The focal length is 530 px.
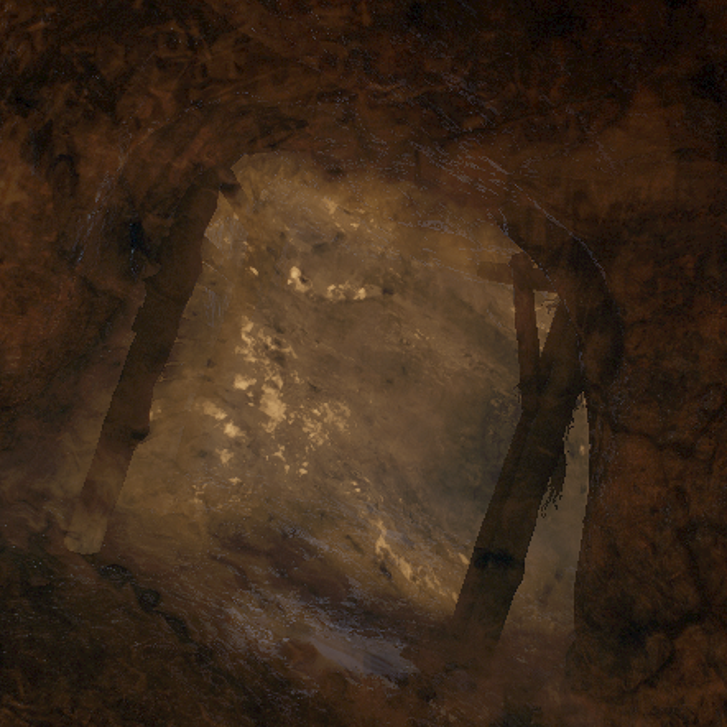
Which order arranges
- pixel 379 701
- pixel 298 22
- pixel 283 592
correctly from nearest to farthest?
pixel 298 22, pixel 379 701, pixel 283 592

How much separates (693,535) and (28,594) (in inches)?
197

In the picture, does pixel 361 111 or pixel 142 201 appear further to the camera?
pixel 142 201

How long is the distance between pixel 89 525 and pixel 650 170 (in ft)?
19.0

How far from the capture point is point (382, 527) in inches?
364

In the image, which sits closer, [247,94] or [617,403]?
[247,94]

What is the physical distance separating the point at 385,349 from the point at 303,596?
5.39 meters

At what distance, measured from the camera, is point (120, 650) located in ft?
12.3

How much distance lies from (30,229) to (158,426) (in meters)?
3.45

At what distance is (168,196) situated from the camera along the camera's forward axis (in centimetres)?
511

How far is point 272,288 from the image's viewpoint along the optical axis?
414 inches

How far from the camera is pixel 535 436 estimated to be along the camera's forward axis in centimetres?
544

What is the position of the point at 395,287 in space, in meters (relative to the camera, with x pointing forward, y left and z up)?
(9.80, -0.64, 1.41)

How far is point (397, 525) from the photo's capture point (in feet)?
31.1

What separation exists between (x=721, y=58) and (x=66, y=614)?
18.0 feet

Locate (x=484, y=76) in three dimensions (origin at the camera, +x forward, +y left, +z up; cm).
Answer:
(332, -78, 182)

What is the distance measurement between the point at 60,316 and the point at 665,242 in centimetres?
496

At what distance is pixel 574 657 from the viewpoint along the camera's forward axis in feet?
15.3

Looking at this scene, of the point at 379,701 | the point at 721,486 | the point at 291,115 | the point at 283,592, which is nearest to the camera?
the point at 721,486

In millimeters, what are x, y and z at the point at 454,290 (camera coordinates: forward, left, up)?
(10079, -1803, 1406)

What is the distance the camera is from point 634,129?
129 inches

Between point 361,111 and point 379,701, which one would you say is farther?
point 361,111

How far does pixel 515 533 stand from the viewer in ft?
17.7
